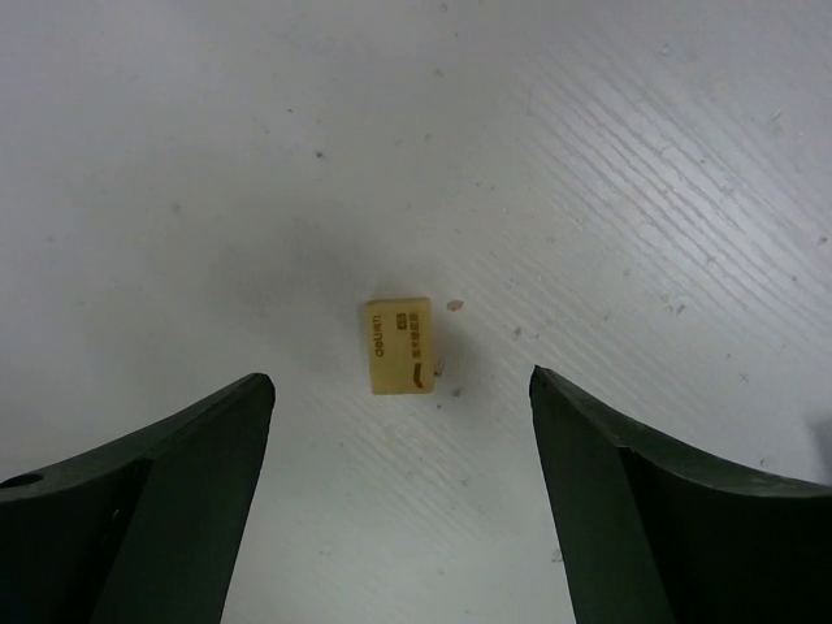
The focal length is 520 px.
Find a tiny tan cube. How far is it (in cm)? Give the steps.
Position in the image: (399, 334)
Opposite edges: (397, 299), (402, 392)
Size in pixels = √((402 − 397)² + (392 − 299)²) = 93 px
True size ≈ 3.3 cm
Distance = focal length × true size ÷ size in pixels = 520 × 3.3 ÷ 93 = 18.5 cm
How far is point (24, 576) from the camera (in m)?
0.059
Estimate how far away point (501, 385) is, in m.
0.189
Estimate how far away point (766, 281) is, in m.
0.175
